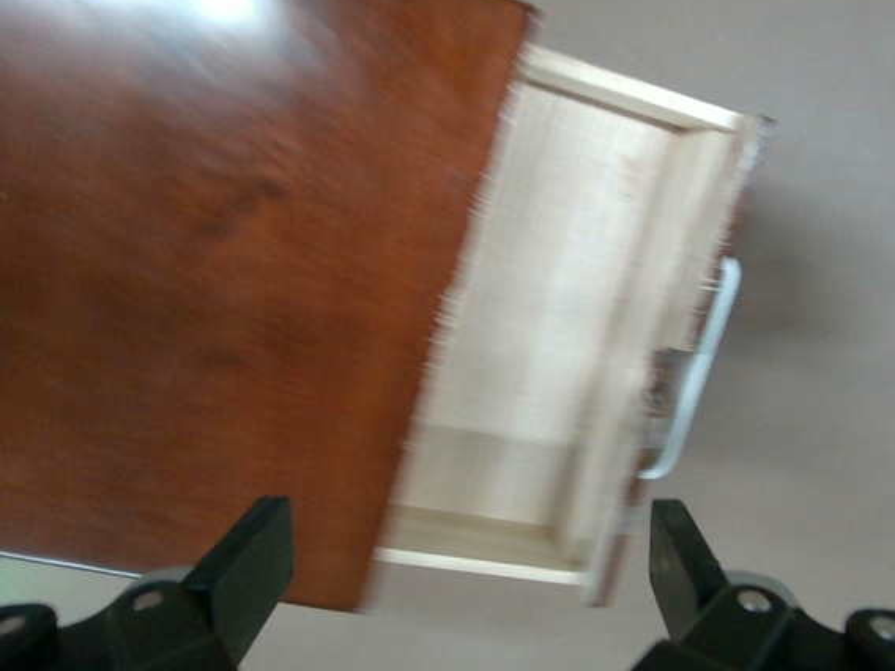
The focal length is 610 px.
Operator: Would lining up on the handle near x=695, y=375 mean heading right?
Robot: yes
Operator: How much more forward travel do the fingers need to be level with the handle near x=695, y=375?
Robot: 209 mm
